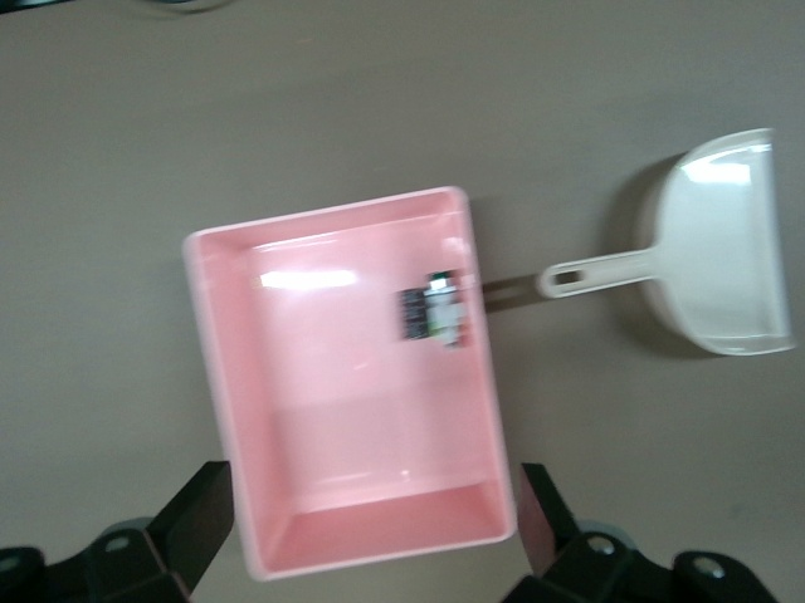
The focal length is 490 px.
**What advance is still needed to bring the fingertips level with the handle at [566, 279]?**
31.2 cm ahead.

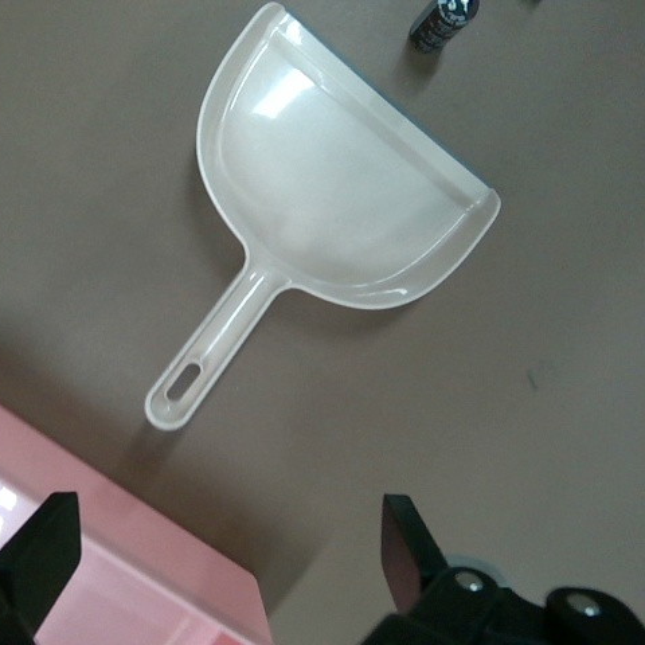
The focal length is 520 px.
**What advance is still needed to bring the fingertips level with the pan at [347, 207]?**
26.4 cm ahead.

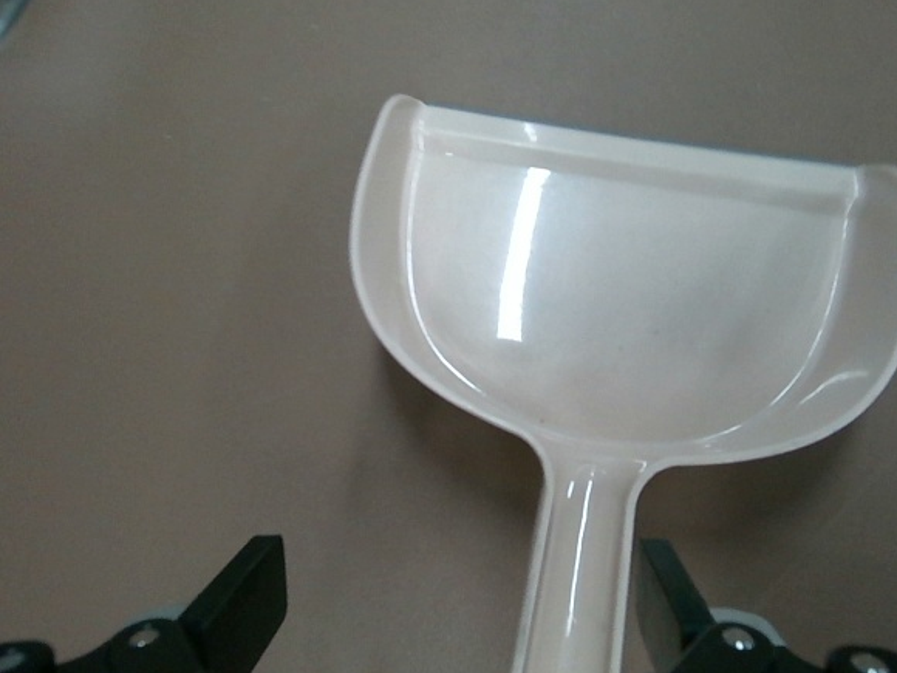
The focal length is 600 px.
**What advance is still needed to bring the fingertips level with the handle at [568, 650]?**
1.6 cm ahead.

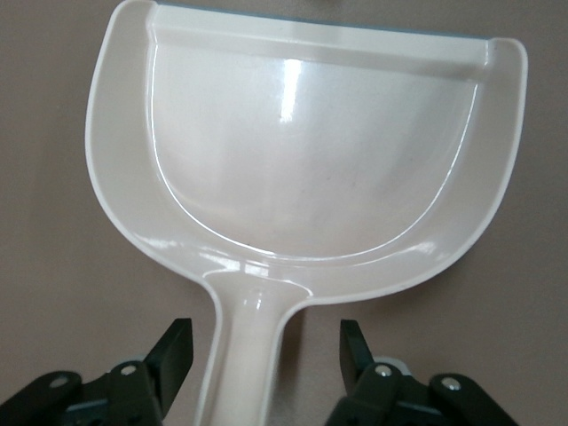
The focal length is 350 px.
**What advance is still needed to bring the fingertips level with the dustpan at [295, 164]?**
4.3 cm ahead.

